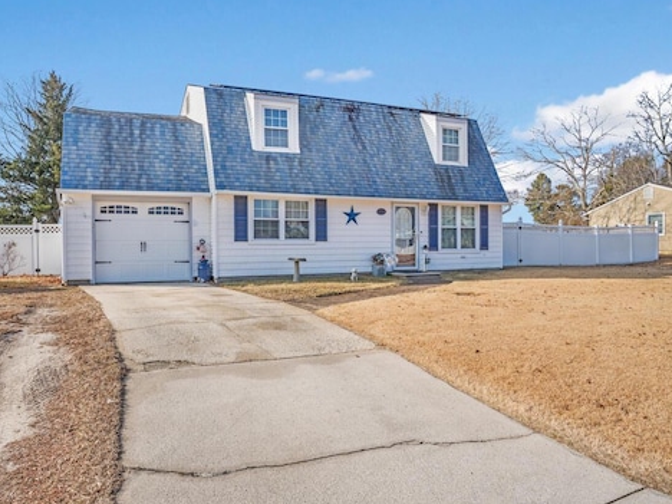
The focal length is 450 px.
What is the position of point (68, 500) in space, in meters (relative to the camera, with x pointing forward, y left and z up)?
(2.24, 1.43, -1.33)

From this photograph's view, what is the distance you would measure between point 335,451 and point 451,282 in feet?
32.9

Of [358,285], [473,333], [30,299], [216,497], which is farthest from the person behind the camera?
[358,285]

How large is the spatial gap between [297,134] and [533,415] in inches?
461

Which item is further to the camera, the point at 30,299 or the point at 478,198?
the point at 478,198

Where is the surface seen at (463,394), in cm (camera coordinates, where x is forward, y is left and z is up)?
(425, -116, -132)

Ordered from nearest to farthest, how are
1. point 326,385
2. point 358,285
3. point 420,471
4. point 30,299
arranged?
1. point 420,471
2. point 326,385
3. point 30,299
4. point 358,285

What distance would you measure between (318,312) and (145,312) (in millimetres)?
2934

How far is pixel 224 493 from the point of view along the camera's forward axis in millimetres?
2455

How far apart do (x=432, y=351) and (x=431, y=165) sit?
11479mm

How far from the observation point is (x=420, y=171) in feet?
50.8

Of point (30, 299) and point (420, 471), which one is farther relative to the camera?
point (30, 299)

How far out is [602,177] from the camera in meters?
37.6

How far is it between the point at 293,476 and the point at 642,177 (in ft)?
148

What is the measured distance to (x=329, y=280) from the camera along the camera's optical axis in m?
12.3

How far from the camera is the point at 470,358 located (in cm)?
510

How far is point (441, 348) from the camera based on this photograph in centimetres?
545

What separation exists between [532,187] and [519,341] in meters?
42.7

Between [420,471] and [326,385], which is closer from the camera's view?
[420,471]

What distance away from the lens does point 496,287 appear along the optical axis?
10.9 metres

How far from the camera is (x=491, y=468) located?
9.69ft

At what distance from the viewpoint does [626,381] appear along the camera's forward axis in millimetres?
4386

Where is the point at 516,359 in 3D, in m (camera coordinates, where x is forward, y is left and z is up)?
(5.02, -1.93, -1.17)
